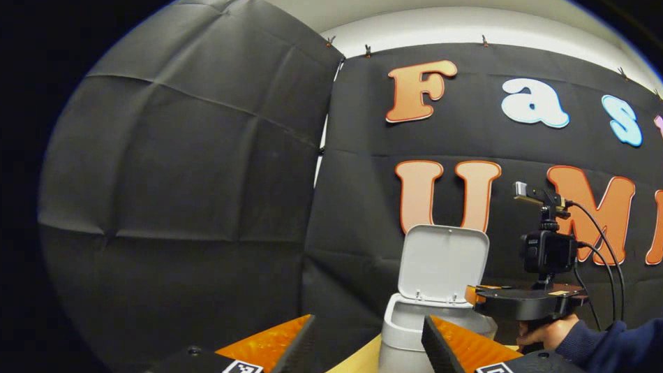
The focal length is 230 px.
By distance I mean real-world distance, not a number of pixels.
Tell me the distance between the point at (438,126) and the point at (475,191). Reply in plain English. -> Straight line: 0.299 meters.
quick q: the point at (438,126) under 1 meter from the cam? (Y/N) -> Y
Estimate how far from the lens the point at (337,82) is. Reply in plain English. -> I'd say 0.991 meters.
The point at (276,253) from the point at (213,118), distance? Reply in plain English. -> Looks like 0.505 meters.
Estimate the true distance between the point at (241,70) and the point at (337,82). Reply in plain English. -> ~0.537 meters
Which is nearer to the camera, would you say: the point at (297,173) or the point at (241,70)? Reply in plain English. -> The point at (241,70).
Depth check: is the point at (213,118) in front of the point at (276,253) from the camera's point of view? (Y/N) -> Y
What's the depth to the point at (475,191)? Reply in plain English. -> Looks like 0.559 meters.
